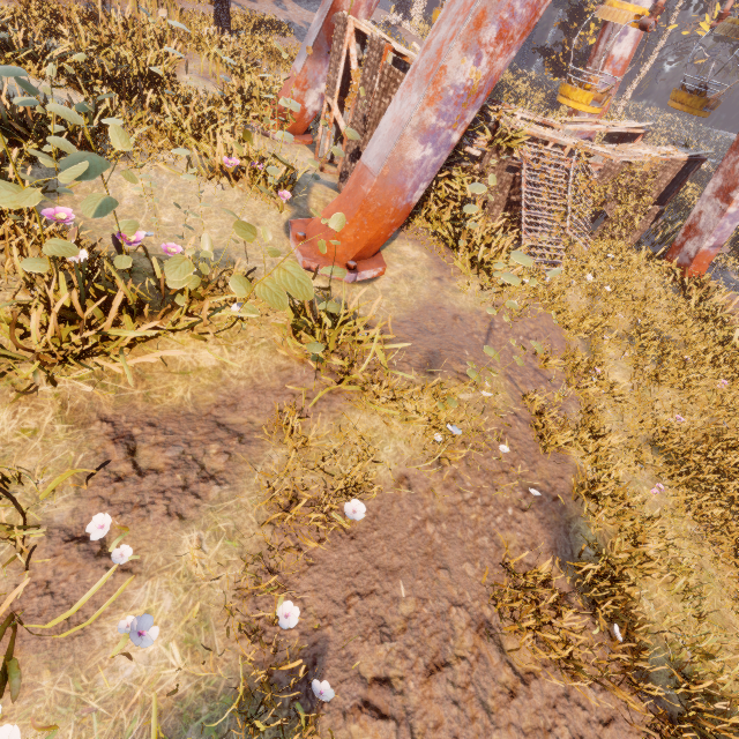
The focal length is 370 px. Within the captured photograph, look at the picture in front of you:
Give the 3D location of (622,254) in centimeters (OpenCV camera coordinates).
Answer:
(1028, -466, 1499)

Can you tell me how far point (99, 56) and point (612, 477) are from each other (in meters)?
19.9

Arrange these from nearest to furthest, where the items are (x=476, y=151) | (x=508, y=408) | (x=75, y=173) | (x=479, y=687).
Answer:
(x=75, y=173) < (x=479, y=687) < (x=508, y=408) < (x=476, y=151)

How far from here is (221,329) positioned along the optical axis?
6309 millimetres

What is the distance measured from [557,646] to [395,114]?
9478 millimetres

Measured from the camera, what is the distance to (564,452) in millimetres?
7008

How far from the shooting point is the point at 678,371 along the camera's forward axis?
35.3 feet

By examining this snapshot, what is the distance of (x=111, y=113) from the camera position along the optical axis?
985 cm

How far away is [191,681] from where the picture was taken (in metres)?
3.26

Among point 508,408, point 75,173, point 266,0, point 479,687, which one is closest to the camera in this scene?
point 75,173

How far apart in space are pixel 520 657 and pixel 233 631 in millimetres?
3280

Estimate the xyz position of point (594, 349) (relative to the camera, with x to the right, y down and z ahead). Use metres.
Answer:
(6.23, -0.56, 10.26)

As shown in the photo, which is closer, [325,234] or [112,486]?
[112,486]

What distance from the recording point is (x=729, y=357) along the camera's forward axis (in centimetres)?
1187

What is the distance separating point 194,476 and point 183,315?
2529mm

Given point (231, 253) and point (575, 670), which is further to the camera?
point (231, 253)

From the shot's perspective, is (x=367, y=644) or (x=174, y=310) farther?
(x=174, y=310)

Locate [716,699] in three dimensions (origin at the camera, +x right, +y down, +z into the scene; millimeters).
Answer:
(4288, 4074, 4566)

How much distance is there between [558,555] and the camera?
17.7 ft

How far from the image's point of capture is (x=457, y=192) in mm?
11336

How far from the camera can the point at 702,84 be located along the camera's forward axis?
44.7ft

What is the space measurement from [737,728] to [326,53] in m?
17.8

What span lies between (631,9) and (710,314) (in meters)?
10.0
